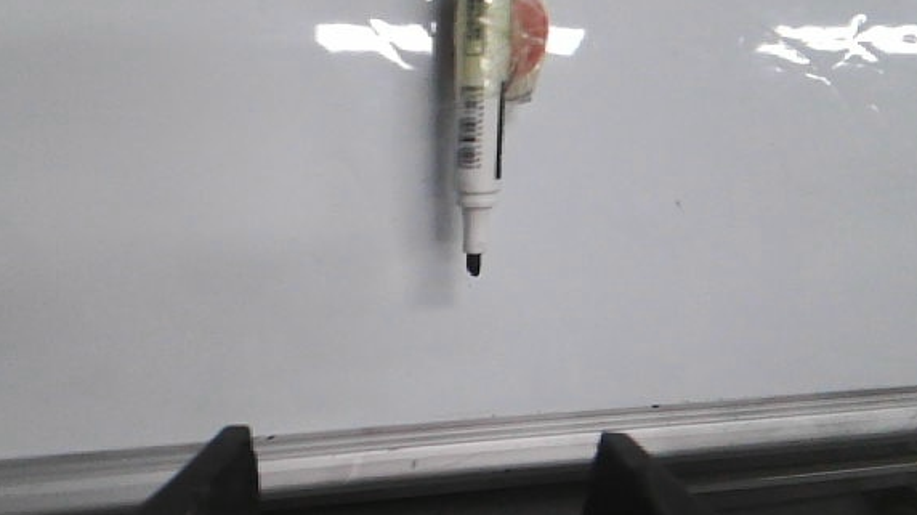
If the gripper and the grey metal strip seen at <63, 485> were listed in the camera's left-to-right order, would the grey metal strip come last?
No.

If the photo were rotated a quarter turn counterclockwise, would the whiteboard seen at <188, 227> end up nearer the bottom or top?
Bottom.

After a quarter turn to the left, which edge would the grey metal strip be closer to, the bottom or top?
Bottom.

